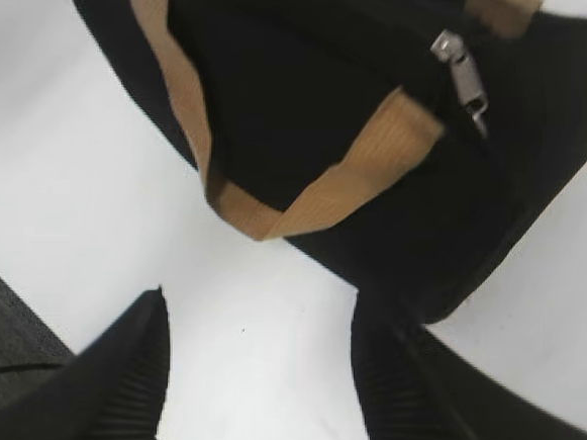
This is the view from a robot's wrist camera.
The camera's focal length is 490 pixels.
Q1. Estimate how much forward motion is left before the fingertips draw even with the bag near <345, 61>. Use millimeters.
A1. 97

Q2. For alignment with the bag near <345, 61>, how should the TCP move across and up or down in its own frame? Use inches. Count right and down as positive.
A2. (1.3, -2.0)

